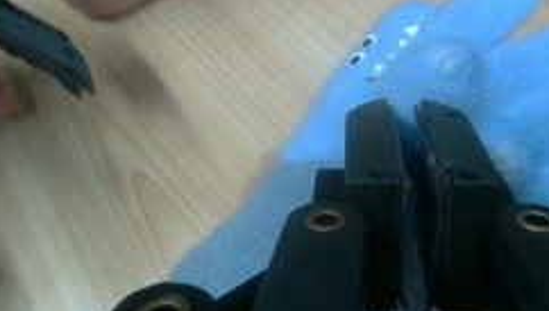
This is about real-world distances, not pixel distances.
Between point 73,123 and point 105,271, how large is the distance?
3.07 inches

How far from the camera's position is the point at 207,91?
9.30 inches

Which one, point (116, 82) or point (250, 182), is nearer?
point (250, 182)

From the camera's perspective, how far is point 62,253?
0.707ft

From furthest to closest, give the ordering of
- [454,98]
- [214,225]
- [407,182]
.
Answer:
[214,225] > [454,98] > [407,182]

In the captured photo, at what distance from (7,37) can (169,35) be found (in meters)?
0.083

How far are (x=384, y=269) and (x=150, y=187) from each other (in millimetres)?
157

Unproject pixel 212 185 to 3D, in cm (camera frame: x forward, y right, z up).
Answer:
(21.2, -2.5, -1.2)

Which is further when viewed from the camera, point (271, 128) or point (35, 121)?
point (35, 121)

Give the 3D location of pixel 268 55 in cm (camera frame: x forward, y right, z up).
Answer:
(23.7, -0.2, 4.8)

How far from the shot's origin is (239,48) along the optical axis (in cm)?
24.4

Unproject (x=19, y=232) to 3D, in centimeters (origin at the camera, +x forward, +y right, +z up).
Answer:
(22.6, -10.4, -3.1)

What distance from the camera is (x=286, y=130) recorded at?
215mm

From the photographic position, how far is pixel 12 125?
0.257m

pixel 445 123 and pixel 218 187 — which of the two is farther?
pixel 218 187

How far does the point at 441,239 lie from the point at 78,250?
17.4 cm

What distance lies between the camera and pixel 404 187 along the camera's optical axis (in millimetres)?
77

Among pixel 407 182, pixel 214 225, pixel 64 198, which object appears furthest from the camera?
pixel 64 198

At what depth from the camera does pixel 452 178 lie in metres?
0.074

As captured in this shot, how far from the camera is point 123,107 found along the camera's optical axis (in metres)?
0.245

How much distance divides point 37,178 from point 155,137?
0.179 feet

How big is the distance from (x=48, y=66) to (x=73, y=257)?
75 mm

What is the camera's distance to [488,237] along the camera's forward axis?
0.071 metres
